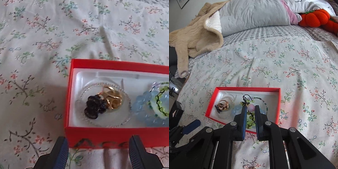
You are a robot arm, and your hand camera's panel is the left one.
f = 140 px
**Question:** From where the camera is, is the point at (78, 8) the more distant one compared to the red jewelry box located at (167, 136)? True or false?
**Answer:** True.

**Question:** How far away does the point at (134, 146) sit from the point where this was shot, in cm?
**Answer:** Estimated at 9.2 centimeters.

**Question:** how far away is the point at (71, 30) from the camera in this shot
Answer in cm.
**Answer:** The camera is 37.5 centimeters from the point at (71, 30).

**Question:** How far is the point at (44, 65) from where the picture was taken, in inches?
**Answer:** It's about 10.5 inches away.

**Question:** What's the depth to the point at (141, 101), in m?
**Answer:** The point at (141, 101) sits about 0.185 meters away.

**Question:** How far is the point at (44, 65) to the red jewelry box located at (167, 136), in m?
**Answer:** They're about 0.210 meters apart.

